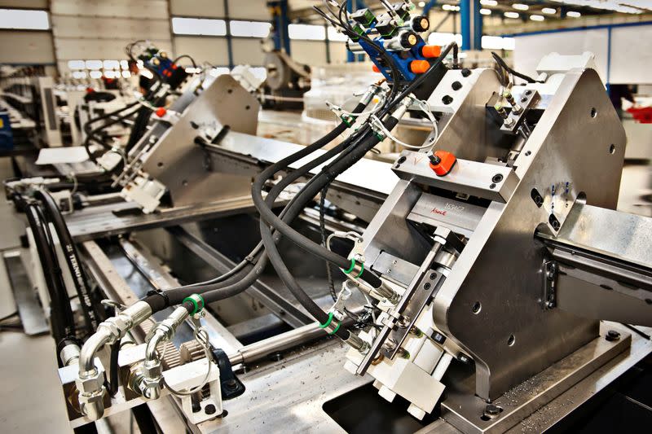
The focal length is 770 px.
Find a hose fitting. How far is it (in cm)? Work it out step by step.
Pixel: (91, 348)
Endpoints: (80, 409), (138, 301)
Size in pixels = sqrt((138 - 80)^2 + (409 - 301)^2) = 123 px
True size: about 21.2 cm
Distance = focal length * true size / size in pixels = 770 * 21.2 / 123 = 132.7 cm
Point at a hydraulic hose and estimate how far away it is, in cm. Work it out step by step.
Pixel: (244, 266)
Endpoints: (155, 310), (372, 95)
Size in pixels = sqrt((372 - 155)^2 + (310 - 95)^2) = 305 px
True size: about 61.8 cm
Distance = focal length * true size / size in pixels = 770 * 61.8 / 305 = 156.0 cm
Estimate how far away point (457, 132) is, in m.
1.626
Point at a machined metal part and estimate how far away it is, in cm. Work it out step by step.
Pixel: (521, 243)
Endpoints: (477, 392), (594, 72)
Size in pixels = sqrt((594 - 477)^2 + (392 - 72)^2) = 341 px
True size: about 67.6 cm
Distance = focal length * true size / size in pixels = 770 * 67.6 / 341 = 152.6 cm
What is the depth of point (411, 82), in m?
1.641
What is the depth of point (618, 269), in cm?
149.3
